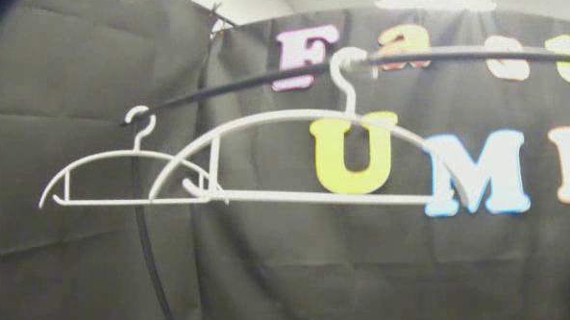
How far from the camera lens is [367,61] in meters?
0.336

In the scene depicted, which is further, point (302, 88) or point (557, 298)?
point (302, 88)

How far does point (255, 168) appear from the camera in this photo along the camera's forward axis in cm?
123.3

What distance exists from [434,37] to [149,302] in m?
1.557

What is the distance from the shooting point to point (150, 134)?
1.217m

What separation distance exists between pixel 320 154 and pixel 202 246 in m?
0.629

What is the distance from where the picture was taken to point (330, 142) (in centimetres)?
112.6

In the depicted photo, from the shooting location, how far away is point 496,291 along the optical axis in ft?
2.480

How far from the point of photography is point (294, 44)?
1411mm

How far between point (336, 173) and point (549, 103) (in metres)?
0.855

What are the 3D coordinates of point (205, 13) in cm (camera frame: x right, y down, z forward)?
(-57.7, -99.1, 164.5)

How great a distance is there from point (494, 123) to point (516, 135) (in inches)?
3.66

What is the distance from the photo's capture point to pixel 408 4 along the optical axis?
1214mm

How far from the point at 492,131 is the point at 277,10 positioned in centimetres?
285.8

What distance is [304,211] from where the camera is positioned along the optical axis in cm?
105.6

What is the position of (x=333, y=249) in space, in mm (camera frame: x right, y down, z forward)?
(153, 343, 993)

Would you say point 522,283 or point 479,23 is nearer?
point 522,283

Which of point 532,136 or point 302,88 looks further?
point 302,88

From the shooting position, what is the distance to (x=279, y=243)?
1064 mm

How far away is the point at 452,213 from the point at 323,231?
0.443 metres

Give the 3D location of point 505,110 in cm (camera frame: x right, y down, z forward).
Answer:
(73.6, -22.3, 85.0)
